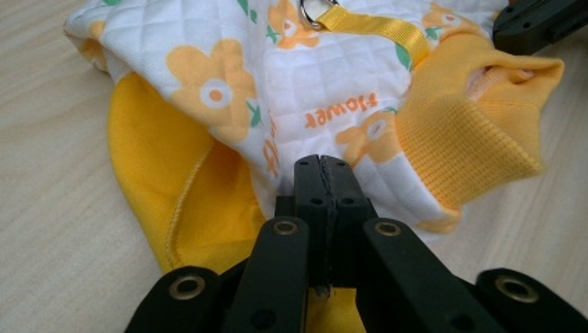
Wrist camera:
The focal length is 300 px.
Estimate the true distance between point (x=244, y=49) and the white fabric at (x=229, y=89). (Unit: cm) They're about 1.4cm apart.
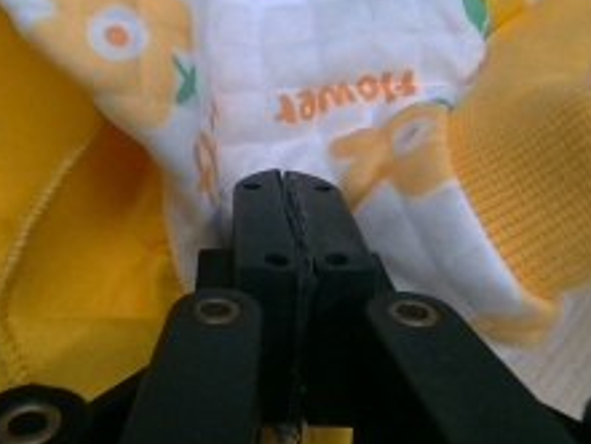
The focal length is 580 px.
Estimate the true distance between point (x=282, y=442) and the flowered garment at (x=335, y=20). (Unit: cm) They're about 6.9cm apart.
